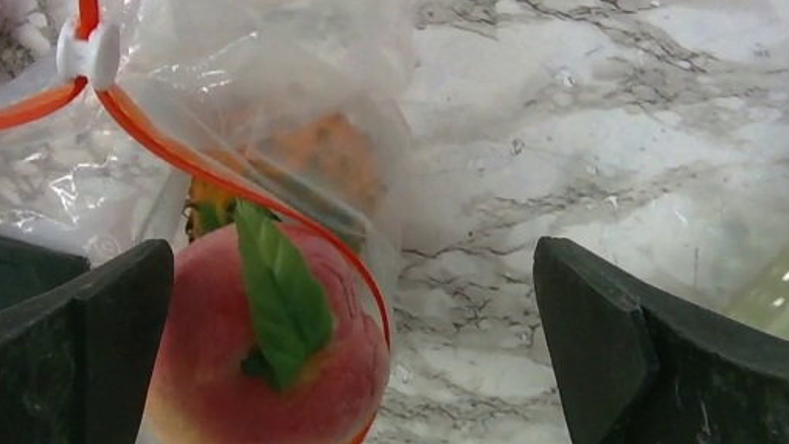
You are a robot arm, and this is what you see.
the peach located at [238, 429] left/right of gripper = left
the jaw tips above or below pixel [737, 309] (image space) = above
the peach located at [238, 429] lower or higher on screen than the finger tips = lower
